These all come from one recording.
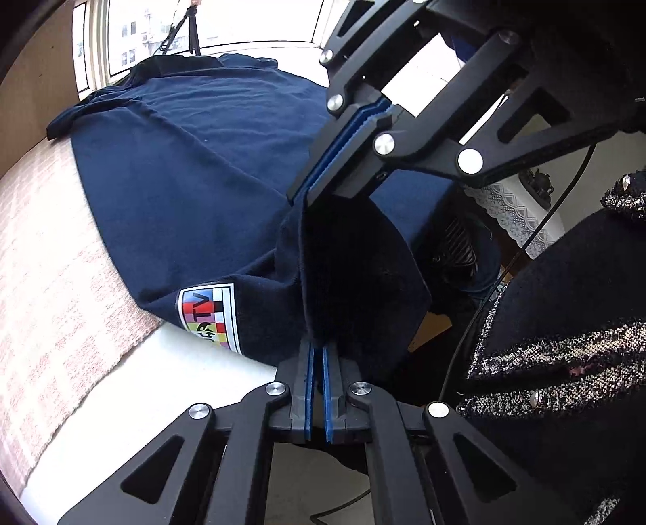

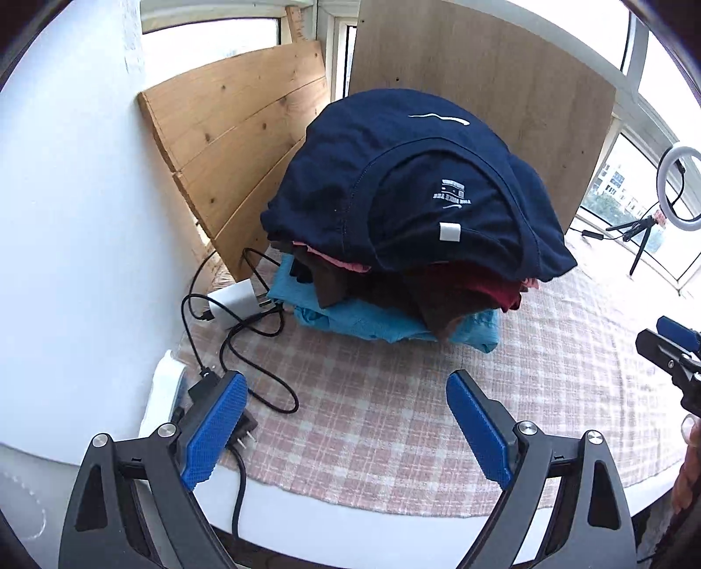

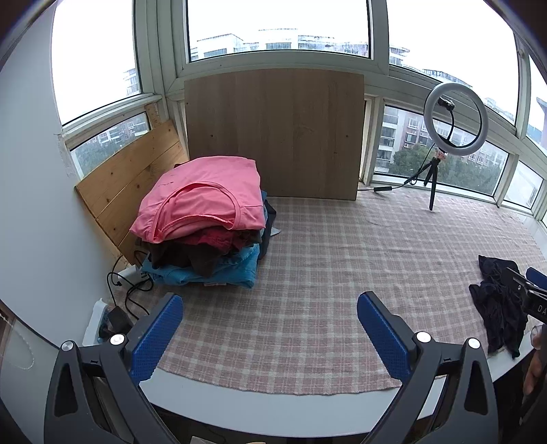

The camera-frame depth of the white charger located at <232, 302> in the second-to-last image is 0.277 meters.
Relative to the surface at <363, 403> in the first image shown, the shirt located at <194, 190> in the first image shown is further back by 0.118 meters.
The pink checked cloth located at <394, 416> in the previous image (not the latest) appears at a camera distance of 0.253 meters.
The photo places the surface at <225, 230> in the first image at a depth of 0.175 meters.
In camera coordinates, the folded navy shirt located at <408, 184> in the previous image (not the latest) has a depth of 0.197 meters.
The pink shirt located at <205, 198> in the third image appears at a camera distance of 0.336 meters.
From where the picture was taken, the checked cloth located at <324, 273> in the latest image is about 0.422 meters away.
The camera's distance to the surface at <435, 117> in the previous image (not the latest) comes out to 0.229 meters.
